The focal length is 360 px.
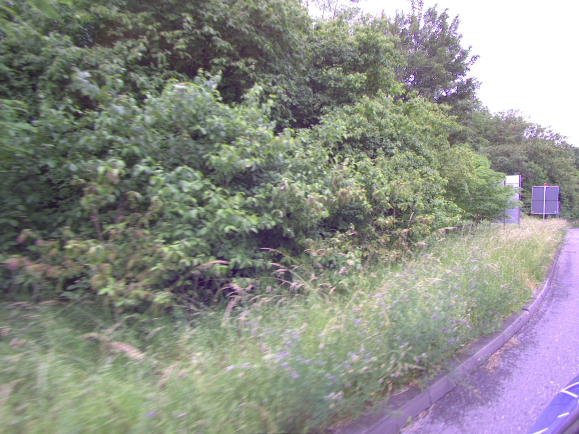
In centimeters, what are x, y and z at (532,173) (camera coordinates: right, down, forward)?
(3260, -567, 4868)

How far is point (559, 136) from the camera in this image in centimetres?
5639

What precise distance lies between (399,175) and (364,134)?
1063 millimetres

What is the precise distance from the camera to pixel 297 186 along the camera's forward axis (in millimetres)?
4571

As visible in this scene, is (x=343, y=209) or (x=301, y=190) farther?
(x=343, y=209)

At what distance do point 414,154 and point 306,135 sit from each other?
3.41m

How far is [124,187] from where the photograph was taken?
156 inches

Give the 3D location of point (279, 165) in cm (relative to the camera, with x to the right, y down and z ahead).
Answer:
(-14, -69, 495)

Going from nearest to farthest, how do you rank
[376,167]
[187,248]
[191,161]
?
[187,248], [191,161], [376,167]

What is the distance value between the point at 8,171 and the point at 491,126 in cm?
6452

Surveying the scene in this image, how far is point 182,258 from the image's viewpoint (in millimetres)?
4302

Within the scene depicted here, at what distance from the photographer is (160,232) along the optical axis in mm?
3357

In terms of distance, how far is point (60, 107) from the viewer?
424cm

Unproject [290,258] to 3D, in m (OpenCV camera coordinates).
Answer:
(0.01, 0.54, 4.86)

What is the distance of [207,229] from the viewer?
3519 millimetres

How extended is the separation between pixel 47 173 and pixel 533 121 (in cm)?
7088

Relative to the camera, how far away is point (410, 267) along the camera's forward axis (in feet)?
24.6

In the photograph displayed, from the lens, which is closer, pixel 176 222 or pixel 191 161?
pixel 176 222

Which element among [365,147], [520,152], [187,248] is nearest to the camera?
[187,248]

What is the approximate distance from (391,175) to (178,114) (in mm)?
4016

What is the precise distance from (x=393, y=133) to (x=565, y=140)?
215 ft

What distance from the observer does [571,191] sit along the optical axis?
6524 cm

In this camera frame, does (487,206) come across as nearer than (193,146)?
No
